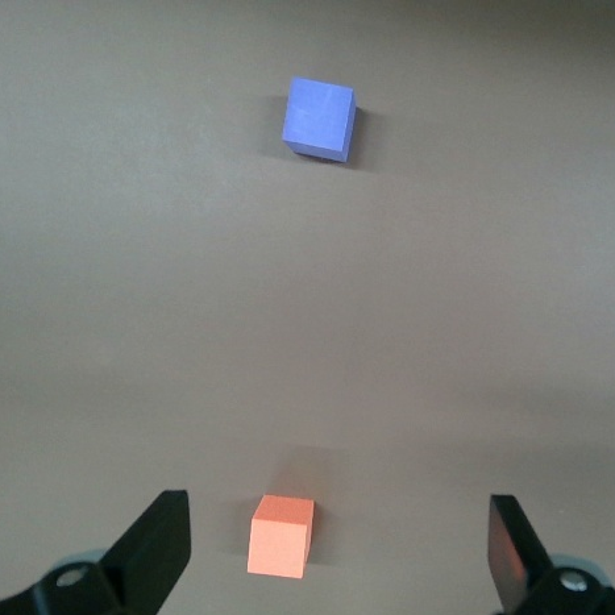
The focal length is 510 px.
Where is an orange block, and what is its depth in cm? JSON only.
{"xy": [282, 523], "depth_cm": 55.1}
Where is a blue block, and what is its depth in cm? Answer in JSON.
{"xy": [319, 108], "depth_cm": 49.1}
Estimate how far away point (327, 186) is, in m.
0.56
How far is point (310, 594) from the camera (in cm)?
62.1
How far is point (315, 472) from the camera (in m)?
0.60
